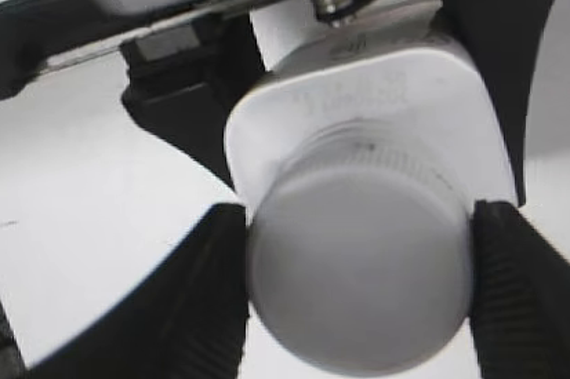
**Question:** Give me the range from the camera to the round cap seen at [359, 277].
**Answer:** ~112 mm

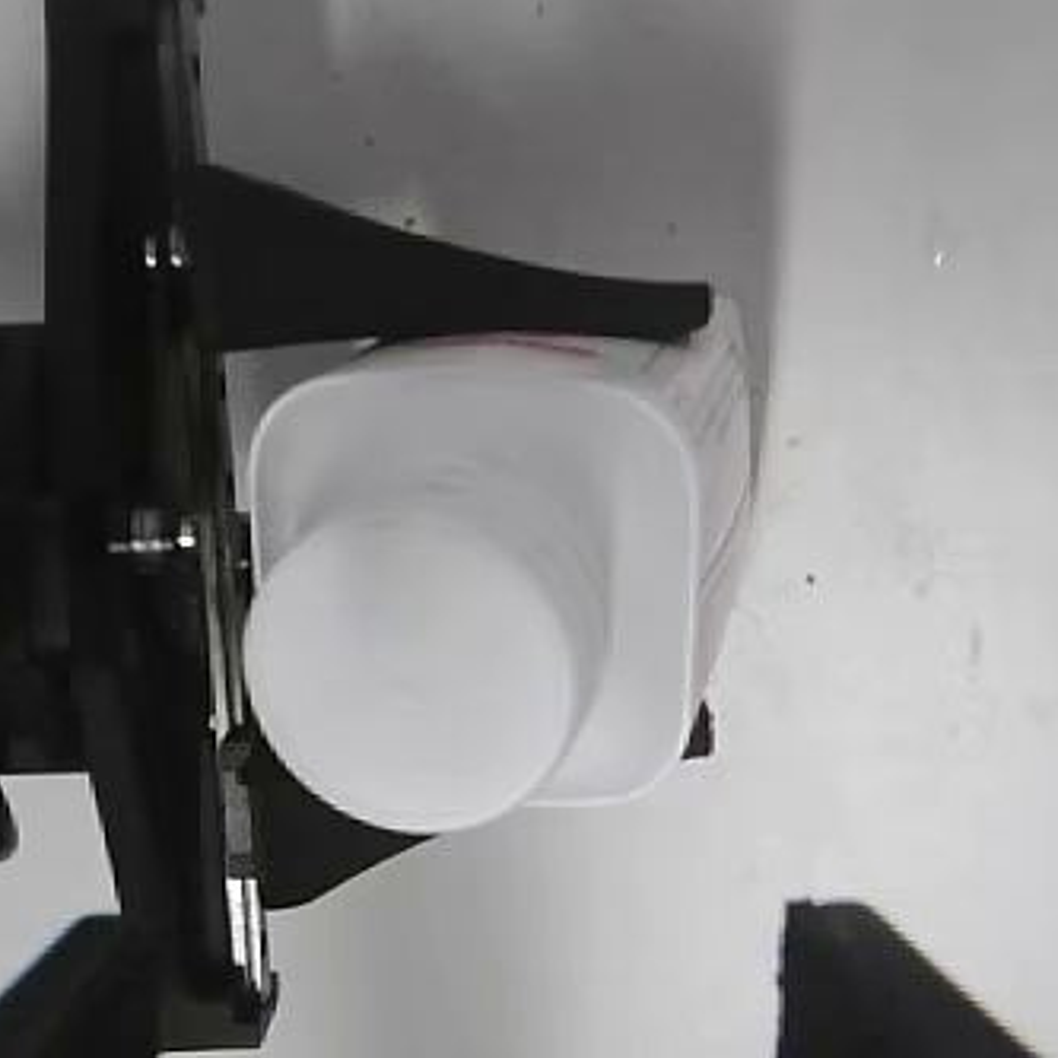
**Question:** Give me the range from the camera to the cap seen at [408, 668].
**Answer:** ~168 mm

